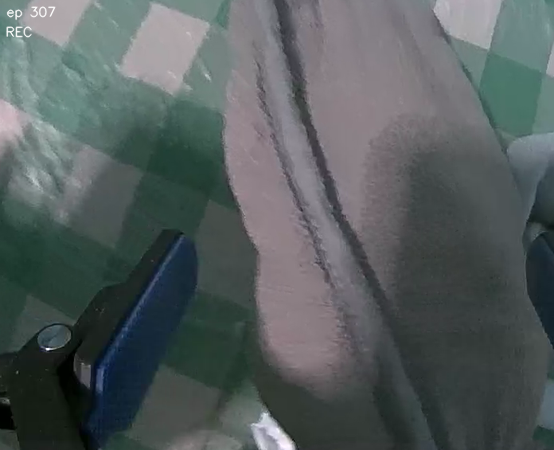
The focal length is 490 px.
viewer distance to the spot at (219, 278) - 19.3cm
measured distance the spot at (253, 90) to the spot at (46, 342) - 7.9cm
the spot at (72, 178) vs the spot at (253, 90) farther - the spot at (72, 178)
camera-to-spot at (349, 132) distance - 12.5cm
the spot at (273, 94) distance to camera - 12.1cm
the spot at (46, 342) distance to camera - 8.1cm
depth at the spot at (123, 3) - 20.0cm
